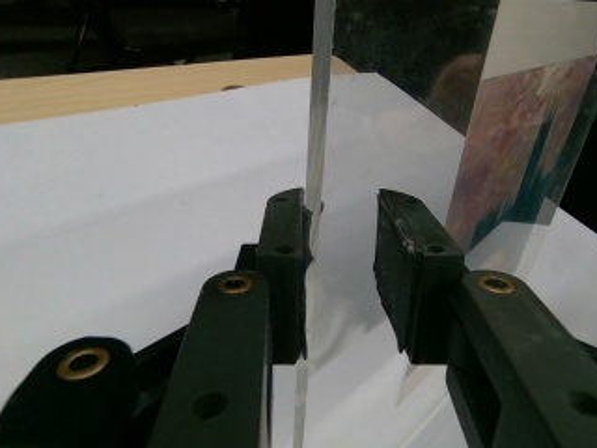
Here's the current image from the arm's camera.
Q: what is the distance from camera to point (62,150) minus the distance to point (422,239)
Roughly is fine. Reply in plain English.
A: 27 centimetres farther.
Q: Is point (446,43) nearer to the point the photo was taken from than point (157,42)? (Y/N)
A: Y
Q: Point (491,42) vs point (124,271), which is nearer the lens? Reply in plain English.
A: Going with point (491,42).
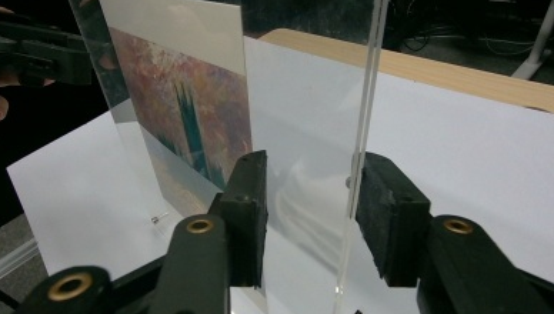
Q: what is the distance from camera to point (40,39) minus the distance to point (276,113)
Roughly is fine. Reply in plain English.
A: 16 centimetres farther.
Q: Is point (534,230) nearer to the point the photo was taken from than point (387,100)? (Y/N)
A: Y
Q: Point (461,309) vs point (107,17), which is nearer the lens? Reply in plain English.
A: Going with point (461,309).
